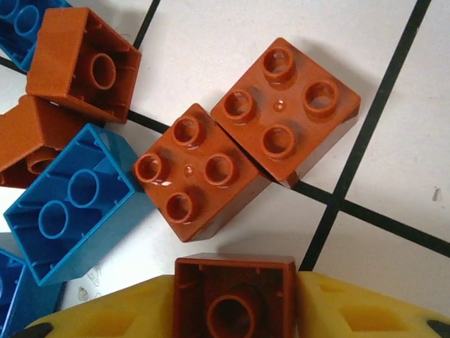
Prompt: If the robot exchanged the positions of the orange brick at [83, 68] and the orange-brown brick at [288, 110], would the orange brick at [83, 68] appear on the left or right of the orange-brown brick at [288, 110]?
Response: right

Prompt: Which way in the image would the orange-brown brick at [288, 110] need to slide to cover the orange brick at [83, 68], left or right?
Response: left

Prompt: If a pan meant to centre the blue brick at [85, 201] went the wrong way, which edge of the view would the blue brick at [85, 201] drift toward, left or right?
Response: left

